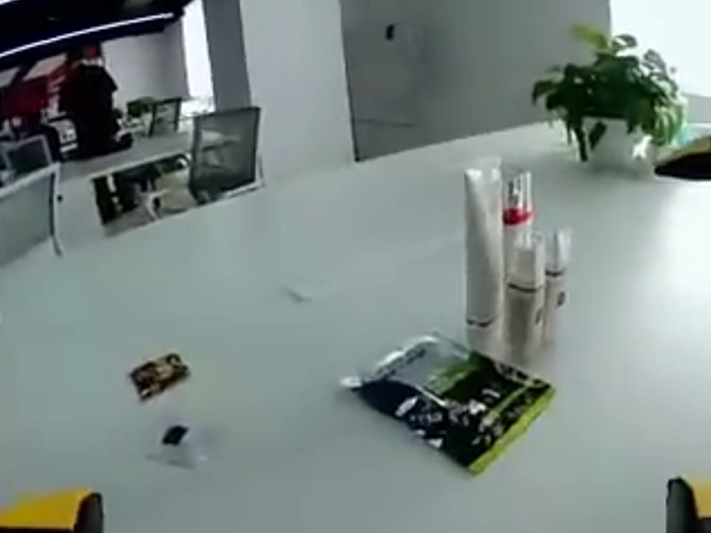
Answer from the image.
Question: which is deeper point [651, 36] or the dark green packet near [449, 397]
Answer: point [651, 36]

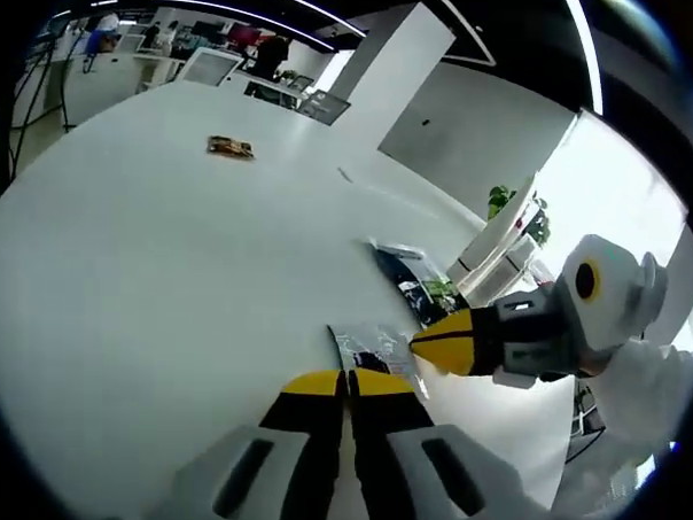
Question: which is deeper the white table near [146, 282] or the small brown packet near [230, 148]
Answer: small brown packet

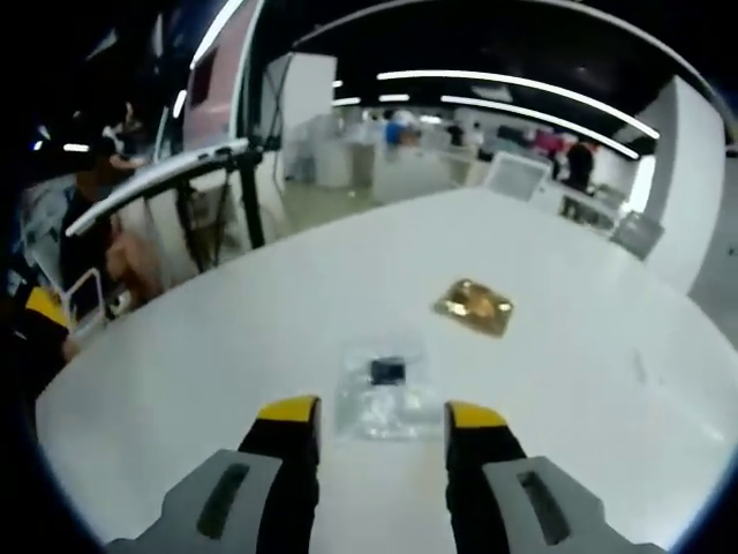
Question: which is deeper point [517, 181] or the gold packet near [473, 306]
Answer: point [517, 181]

